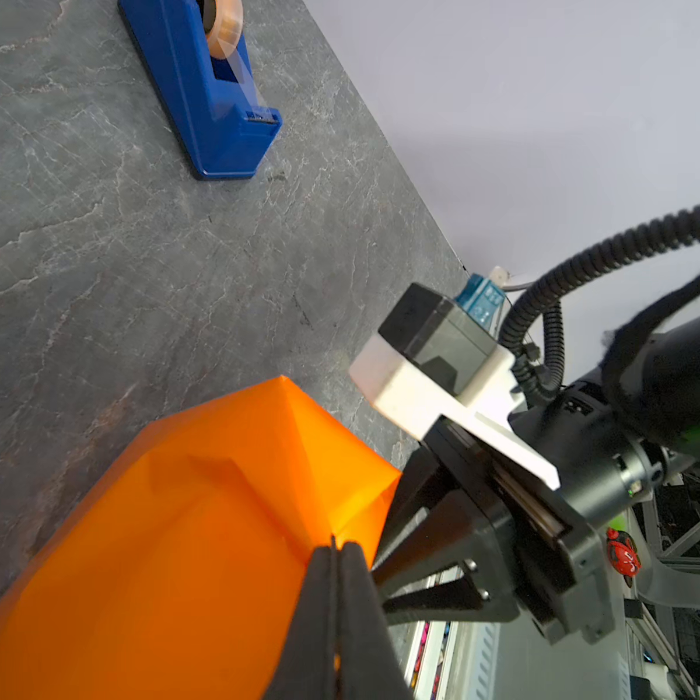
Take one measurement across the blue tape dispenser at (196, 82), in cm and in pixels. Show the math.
Real span ≈ 7.6 cm
Edge pixels: (160, 99), (249, 59)
Span in pixels = √((249 - 160)² + (99 - 59)²) = 98 px
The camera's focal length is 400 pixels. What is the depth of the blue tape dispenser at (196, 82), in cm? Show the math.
Distance = focal length × real span / span in pixels = 400 × 7.6 / 98 = 31.0 cm
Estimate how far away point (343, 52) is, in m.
0.560
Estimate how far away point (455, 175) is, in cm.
60.5
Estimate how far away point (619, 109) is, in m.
0.505
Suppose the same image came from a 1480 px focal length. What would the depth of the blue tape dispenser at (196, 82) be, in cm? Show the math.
Distance = focal length × real span / span in pixels = 1480 × 7.6 / 98 = 114.8 cm
